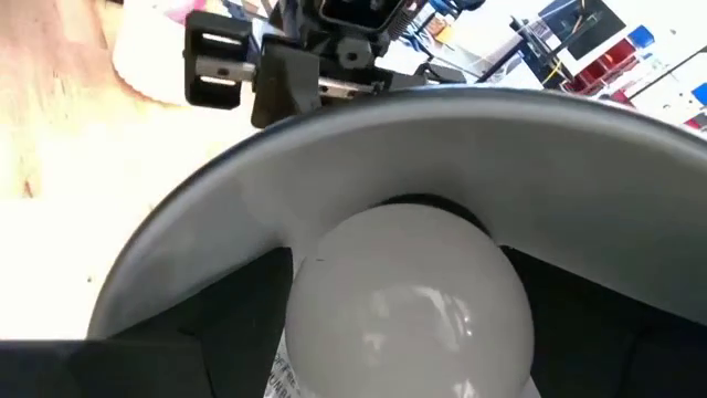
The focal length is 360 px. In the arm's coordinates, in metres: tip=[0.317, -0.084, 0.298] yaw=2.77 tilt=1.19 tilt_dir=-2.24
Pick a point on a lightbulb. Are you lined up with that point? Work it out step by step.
Lightbulb: pixel (409, 299)
Where the gripper would land if lowered straight down: below the image
Gap right in the image ≈ -0.016 m
Gap up in the image ≈ -0.025 m (as if seen from straight overhead; perspective puts the point's pixel above the landing spot)
Image right, in the arm's axes = (cos(yaw), sin(yaw)) = (cos(2.77), sin(2.77)) = (-0.932, 0.363)
Image up, in the arm's axes = (-sin(yaw), cos(yaw)) = (-0.363, -0.932)
Move = gap right × image right + gap up × image up = -0.016 × (-0.932, 0.363) + (-0.025) × (-0.363, -0.932) = (0.024, 0.017) m
Target = tip + move = (0.317, -0.084) + (0.024, 0.017) = (0.341, -0.067) m
Length of the move = √(0.024² + 0.017²) = 0.029 m
Lined up (within 0.02 m)? 0.029 ≥ 0.02, so no
